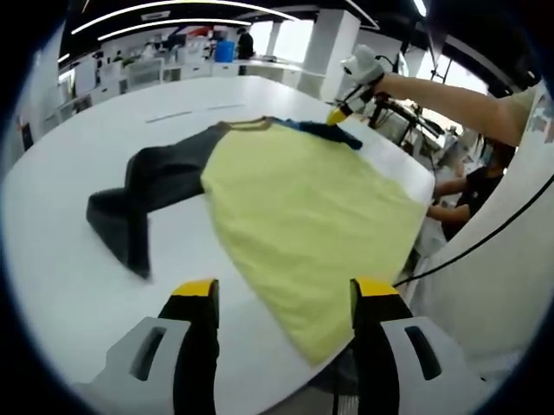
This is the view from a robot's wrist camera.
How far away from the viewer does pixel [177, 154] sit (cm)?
About 26.3 centimeters.

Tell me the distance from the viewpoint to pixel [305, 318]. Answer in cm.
About 14.6 centimeters.

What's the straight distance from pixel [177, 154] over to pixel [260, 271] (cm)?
About 23.3 centimeters.

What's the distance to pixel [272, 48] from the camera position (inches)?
About 163.1 inches.

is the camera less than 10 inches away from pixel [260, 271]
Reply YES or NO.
YES.

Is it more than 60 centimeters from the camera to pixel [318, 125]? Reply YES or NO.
NO.

